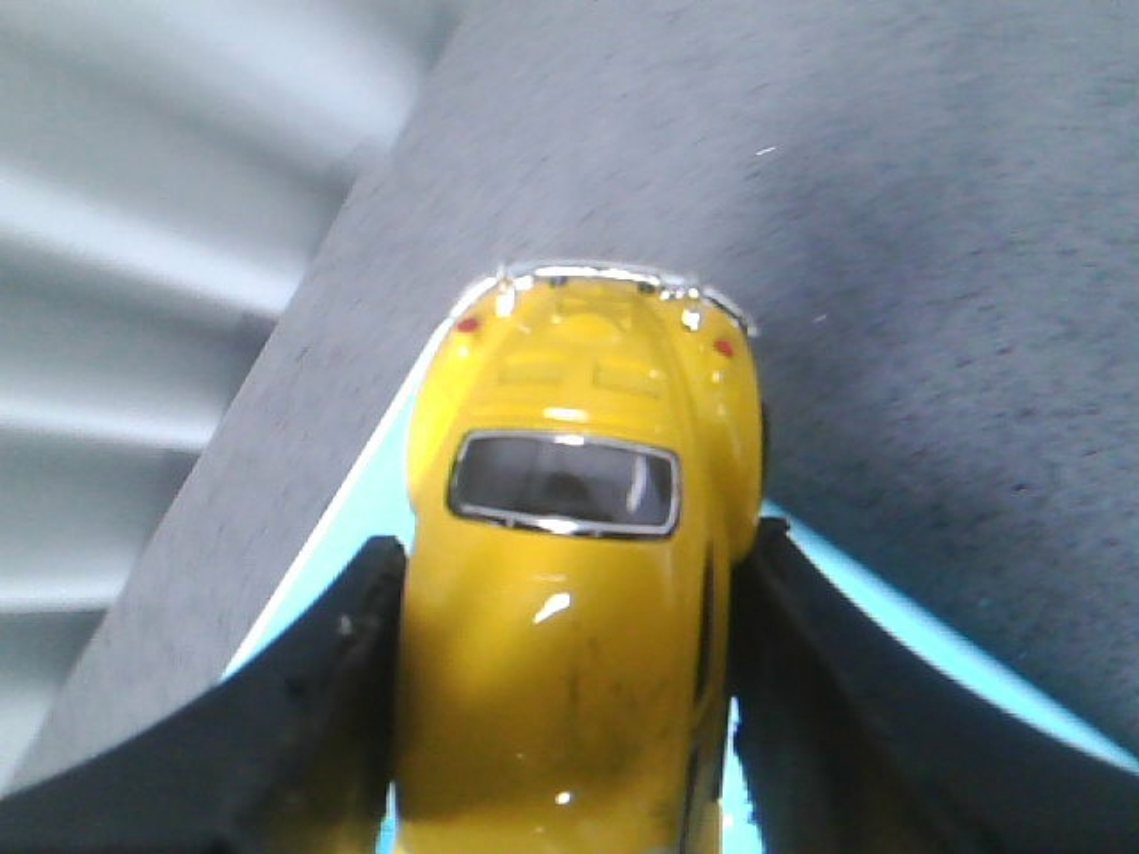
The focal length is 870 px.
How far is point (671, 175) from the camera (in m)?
0.383
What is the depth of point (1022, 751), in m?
0.068
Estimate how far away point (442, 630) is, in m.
0.094
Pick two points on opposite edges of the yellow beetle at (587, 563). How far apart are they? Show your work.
Actual size ≈ 3.8 cm
Edge pixels: (409, 555), (733, 571)
Size in pixels = sqrt((733 - 409)^2 + (571 - 555)^2) = 324 px
